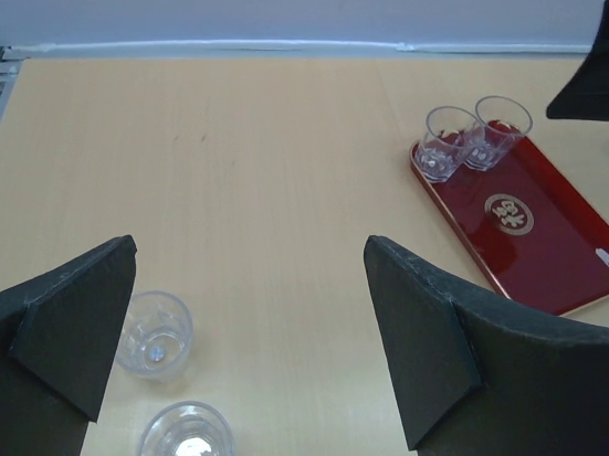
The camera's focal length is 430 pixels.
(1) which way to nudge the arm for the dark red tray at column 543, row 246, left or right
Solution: Looks like right.
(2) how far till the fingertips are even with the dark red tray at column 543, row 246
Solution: Roughly 170 mm.
